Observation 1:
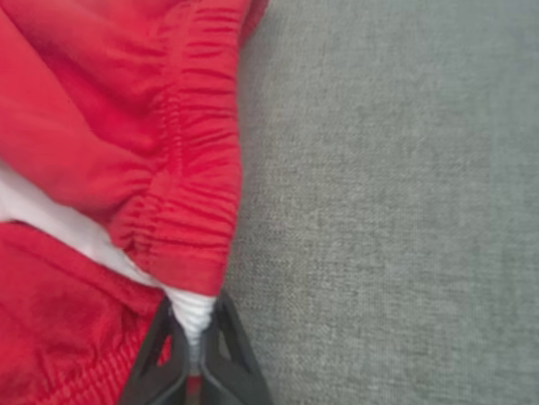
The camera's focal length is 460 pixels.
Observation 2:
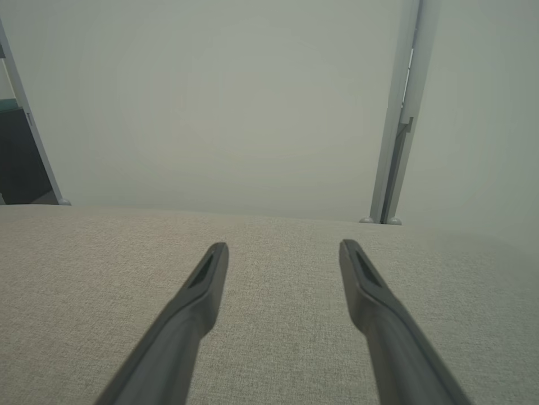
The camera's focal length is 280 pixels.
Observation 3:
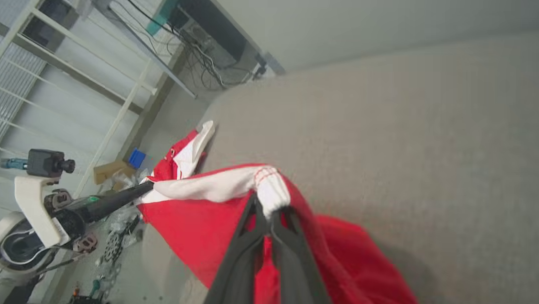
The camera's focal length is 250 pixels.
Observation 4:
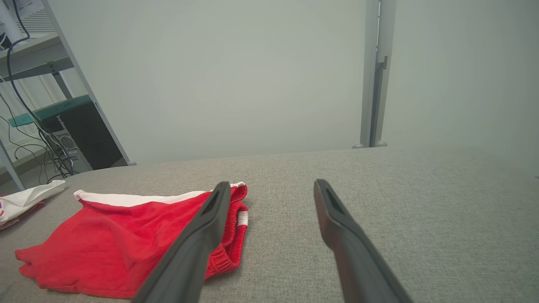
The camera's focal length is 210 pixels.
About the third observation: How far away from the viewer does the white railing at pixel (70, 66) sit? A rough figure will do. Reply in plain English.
I'd say 1723 mm.
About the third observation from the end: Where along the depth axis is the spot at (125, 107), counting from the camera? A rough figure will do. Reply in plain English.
It's 731 mm away.
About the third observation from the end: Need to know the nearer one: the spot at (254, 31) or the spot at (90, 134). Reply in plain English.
It's the spot at (254, 31).
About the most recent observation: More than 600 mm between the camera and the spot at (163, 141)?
Yes.
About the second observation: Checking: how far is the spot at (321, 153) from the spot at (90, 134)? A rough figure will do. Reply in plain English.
Around 620 mm.
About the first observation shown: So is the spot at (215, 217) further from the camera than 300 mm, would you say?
No.
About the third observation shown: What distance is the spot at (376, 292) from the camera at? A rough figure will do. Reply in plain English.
The depth is 196 mm.
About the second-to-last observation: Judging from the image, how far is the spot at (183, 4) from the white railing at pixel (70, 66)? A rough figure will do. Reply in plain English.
roughly 1097 mm
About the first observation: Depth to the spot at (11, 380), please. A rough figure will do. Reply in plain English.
Around 97 mm.
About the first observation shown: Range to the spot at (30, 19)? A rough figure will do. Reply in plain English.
That's 143 mm.
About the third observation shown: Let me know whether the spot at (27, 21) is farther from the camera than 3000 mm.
No.
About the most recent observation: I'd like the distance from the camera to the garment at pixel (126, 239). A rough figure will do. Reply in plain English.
It's roughly 240 mm from the lens.
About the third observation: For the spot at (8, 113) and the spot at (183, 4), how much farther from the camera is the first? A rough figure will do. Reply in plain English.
The spot at (8, 113) is farther by 252 mm.
